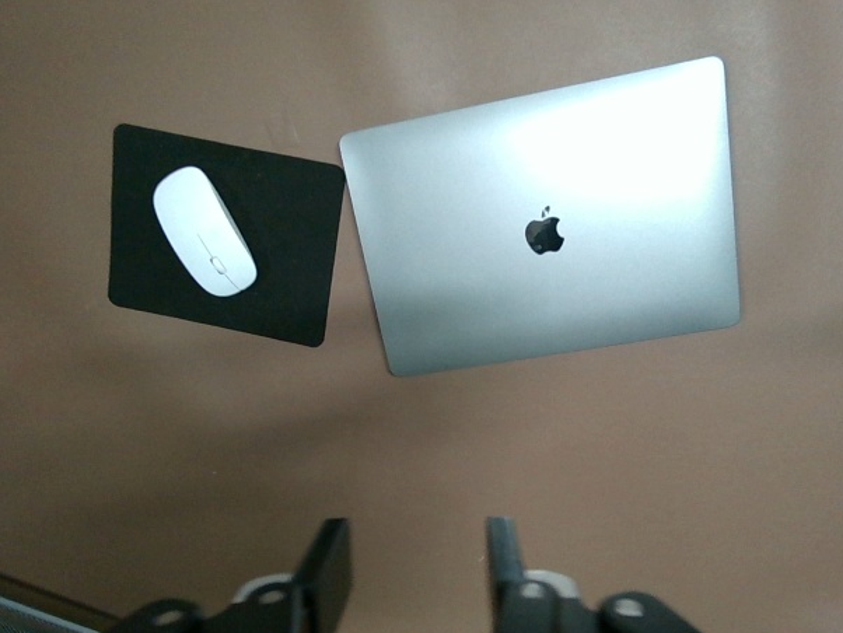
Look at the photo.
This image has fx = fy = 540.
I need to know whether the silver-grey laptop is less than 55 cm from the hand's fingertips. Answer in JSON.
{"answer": true}
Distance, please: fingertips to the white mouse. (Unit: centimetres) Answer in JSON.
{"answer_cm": 38.7}
